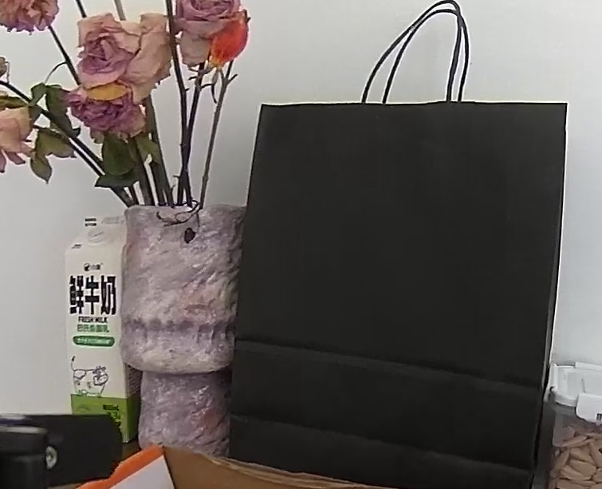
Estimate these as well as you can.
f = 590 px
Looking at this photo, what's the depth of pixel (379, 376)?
43.7 cm.

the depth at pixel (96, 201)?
71.7 cm.

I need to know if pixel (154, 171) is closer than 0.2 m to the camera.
No.

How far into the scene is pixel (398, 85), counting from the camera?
54.2 cm.

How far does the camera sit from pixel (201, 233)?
51.0 cm.

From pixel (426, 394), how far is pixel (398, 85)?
28.9 cm.

